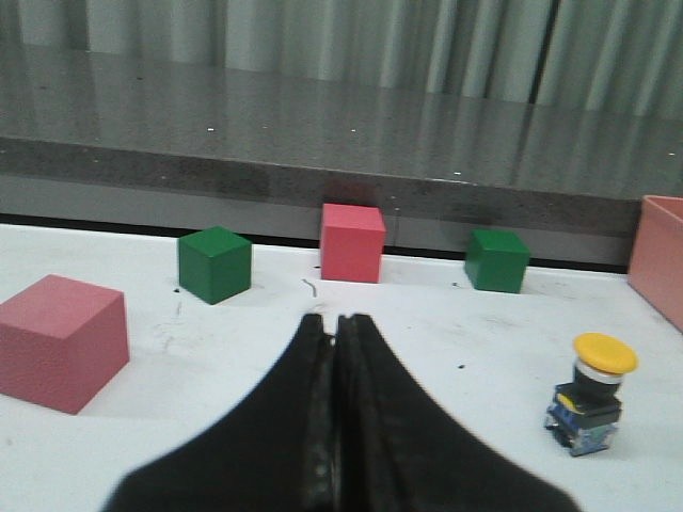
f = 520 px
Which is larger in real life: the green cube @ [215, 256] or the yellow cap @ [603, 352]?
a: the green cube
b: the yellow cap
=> a
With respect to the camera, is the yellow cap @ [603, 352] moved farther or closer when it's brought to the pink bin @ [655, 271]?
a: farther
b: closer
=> a
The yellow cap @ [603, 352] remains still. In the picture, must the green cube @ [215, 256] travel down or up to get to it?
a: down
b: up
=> a
